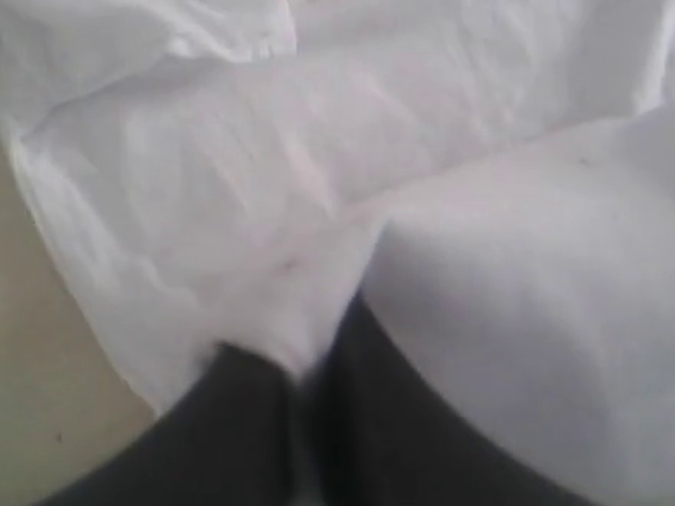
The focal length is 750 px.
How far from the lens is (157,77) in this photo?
24.7cm

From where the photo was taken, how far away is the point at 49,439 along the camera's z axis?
23.9 cm

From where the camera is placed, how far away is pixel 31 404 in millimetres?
238

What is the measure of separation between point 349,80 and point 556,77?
8.8cm

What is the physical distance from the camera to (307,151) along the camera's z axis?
10.42 inches

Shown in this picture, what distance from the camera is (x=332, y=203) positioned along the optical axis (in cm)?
26.8

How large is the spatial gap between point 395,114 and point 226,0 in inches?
2.93

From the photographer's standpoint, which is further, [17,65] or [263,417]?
[17,65]

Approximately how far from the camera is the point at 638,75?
31.2 cm

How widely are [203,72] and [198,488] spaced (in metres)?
0.201

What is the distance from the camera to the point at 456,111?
28.5 centimetres

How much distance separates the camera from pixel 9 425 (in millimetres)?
236

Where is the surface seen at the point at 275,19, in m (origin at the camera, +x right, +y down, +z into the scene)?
(-0.021, -0.079, 0.250)

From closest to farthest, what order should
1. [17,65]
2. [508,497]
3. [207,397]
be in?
1. [508,497]
2. [207,397]
3. [17,65]

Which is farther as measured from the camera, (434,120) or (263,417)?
(434,120)

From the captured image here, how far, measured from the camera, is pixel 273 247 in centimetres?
25.8

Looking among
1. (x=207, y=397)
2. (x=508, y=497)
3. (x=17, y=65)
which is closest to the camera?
(x=508, y=497)

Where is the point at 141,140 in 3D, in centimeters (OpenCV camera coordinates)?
(-6.5, -3.7, 24.5)

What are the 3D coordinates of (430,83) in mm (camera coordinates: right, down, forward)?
(35, -64, 282)

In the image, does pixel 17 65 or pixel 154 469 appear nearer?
pixel 154 469

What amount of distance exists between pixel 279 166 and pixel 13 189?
0.087 m

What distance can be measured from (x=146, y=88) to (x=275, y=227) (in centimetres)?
6.4

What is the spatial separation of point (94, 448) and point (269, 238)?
8.6cm
